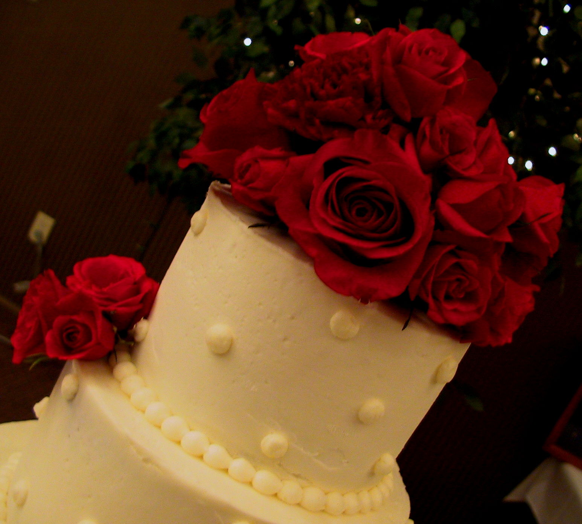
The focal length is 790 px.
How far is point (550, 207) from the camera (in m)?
0.419
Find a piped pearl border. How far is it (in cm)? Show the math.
Location: (241, 466)
Edge pixels: (108, 361), (367, 512)
Size in the image = √((367 - 108)² + (512 - 361)²) = 300 px
Real size ≈ 16.5 cm
Depth = focal length · real size / size in the image = 790 · 16.5 / 300 = 43.5 cm
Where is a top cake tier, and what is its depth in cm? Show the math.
Location: (287, 355)
Edge pixels: (166, 276), (410, 434)
Size in the image = √((410 - 166)² + (434 - 276)²) = 291 px
Real size ≈ 15.7 cm
Depth = focal length · real size / size in the image = 790 · 15.7 / 291 = 42.6 cm
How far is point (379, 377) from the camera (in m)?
0.419
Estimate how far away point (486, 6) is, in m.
0.559
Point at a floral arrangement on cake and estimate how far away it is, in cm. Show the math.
Location: (391, 177)
Edge pixels: (246, 78), (537, 287)
Size in the image = √((537 - 246)² + (287 - 78)²) = 358 px
Real size ≈ 17.8 cm
Depth = focal length · real size / size in the image = 790 · 17.8 / 358 = 39.3 cm
